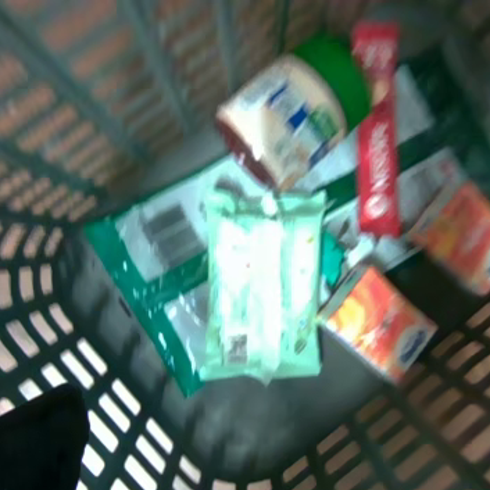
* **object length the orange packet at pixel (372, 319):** 7.5 centimeters
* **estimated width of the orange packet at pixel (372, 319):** 5.0 centimeters
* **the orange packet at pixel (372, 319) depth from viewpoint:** 31.2 centimeters
